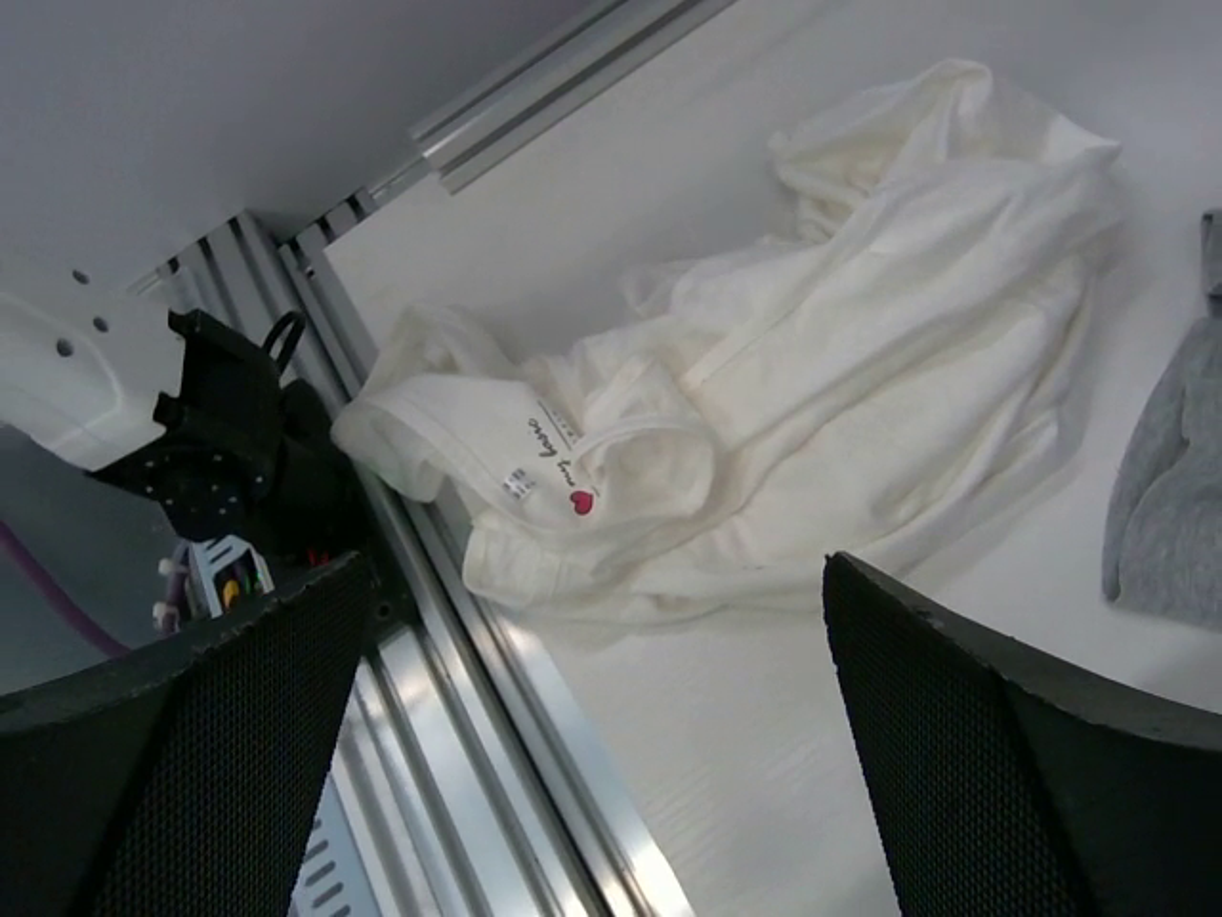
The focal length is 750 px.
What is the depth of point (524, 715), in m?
0.374
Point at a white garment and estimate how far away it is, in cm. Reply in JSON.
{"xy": [850, 386], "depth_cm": 33.2}
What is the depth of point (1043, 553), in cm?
33.4
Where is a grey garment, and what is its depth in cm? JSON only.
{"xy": [1165, 514], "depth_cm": 31.8}
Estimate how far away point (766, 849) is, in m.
0.319
